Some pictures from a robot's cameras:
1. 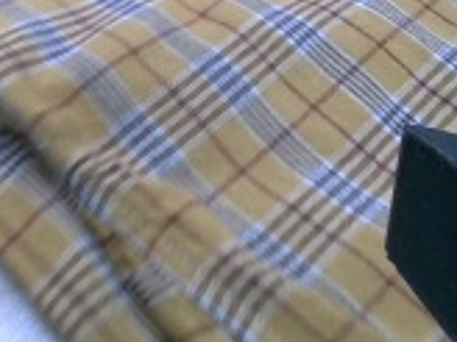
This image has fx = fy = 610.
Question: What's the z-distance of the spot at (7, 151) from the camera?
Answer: Somewhere near 164 millimetres.

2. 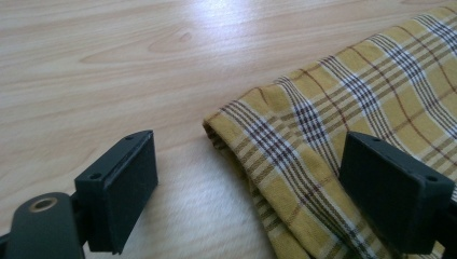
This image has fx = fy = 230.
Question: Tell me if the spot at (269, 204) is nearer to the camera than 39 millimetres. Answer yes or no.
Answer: No

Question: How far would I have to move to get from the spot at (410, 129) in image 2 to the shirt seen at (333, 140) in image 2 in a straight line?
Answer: About 37 millimetres apart.

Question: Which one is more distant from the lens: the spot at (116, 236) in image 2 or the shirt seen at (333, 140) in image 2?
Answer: My answer is the shirt seen at (333, 140) in image 2.

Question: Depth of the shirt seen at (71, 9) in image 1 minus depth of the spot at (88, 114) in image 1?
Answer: By about 28 millimetres.

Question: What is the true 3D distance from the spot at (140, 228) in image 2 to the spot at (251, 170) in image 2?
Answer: Around 51 millimetres.

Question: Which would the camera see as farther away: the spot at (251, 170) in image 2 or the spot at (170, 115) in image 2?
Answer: The farther one is the spot at (170, 115) in image 2.

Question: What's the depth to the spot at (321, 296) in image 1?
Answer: About 160 millimetres from the camera.

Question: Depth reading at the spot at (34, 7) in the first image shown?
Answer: Depth: 190 millimetres.

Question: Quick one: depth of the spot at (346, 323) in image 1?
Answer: 160 millimetres or so.

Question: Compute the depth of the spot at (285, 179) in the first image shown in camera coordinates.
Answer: Depth: 178 millimetres.

